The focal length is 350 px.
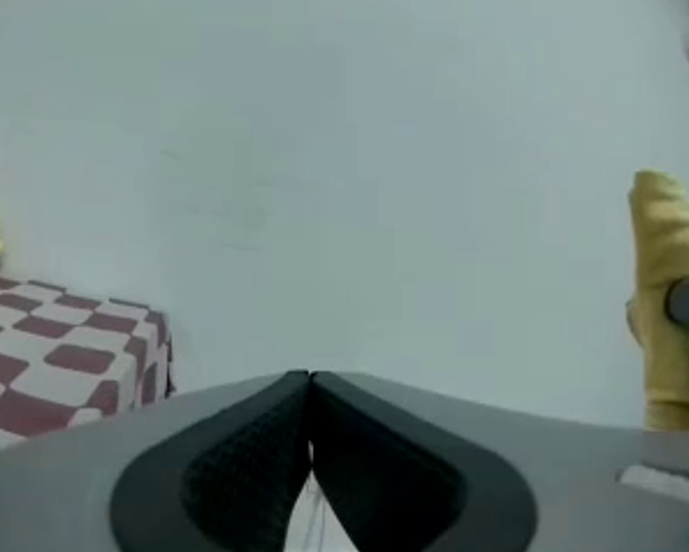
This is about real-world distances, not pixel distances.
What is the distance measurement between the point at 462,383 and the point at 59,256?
3.151ft

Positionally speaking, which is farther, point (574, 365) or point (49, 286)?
point (574, 365)

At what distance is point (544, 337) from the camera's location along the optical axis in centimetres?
93.1

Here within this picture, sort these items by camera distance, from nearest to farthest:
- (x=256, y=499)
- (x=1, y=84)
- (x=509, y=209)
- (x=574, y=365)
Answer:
(x=256, y=499), (x=1, y=84), (x=509, y=209), (x=574, y=365)

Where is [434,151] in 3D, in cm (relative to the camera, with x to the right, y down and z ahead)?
(20.6, -27.1, 73.7)

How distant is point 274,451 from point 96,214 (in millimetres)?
687

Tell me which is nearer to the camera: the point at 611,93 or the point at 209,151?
the point at 209,151

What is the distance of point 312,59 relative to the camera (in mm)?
626

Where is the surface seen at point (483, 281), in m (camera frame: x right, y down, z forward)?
(0.336, 0.020, 0.835)

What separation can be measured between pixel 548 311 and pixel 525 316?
0.285 feet

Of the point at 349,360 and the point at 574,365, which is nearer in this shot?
the point at 349,360

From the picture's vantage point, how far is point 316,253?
0.709 m

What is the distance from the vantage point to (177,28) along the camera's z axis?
54.0 cm

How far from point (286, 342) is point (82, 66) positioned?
0.716 metres

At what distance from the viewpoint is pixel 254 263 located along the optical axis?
67.9cm

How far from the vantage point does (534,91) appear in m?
0.786

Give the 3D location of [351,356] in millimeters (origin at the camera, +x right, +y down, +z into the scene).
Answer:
(16, 176, 777)

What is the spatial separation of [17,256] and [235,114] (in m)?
0.546

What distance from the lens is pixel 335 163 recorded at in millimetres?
682

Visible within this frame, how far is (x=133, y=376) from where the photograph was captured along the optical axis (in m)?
0.428

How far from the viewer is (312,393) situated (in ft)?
0.354

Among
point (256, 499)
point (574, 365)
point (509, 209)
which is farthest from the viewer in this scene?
point (574, 365)

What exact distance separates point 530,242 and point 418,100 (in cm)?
45.9
